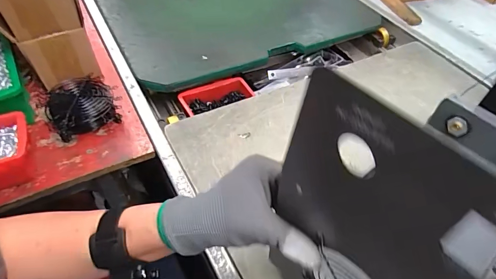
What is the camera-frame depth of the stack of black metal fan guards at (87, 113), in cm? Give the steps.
Edge pixels: (47, 119), (113, 95)
True span across the line of sight ≈ 11.2 cm
Apparent span = √((113 - 47)² + (119 - 95)²) = 70 px
Focal length ≈ 330 px
Distance = focal length × true span / apparent span = 330 × 11.2 / 70 = 52.8 cm
